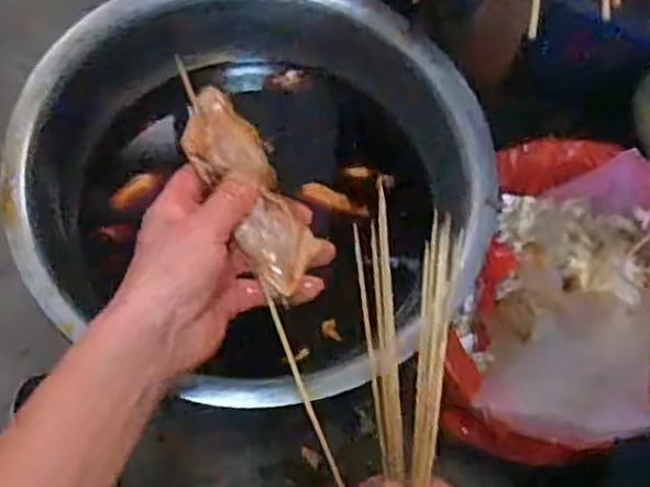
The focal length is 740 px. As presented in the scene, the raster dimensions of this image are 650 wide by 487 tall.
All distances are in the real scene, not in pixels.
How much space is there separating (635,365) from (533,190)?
179 millimetres

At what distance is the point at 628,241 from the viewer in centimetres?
65.7

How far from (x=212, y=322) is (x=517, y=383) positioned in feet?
0.929

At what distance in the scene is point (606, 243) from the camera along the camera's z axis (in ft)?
2.099

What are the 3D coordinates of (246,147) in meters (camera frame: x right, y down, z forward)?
(-0.049, -0.058, 0.458)

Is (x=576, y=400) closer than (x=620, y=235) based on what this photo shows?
Yes

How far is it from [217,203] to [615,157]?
39.1 cm

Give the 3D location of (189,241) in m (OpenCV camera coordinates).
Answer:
(-0.075, -0.001, 0.401)

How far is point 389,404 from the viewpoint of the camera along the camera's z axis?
1.438 feet

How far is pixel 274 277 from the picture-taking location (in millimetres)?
431

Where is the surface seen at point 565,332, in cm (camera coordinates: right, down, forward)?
(19.1, 7.3, 60.2)

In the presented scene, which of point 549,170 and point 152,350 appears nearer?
point 152,350

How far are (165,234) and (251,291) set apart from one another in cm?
7.2

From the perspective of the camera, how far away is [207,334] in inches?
15.99

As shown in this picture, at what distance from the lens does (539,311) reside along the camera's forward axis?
618 mm

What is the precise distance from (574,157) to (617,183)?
41 mm

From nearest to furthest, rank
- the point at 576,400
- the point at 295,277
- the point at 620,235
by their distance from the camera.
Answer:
the point at 295,277
the point at 576,400
the point at 620,235

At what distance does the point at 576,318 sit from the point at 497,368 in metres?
0.075

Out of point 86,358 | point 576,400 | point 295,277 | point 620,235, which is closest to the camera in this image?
point 86,358

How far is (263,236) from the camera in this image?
17.08 inches

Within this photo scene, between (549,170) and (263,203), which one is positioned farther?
(549,170)

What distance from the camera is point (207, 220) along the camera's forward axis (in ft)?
1.347

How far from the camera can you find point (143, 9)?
0.596 meters
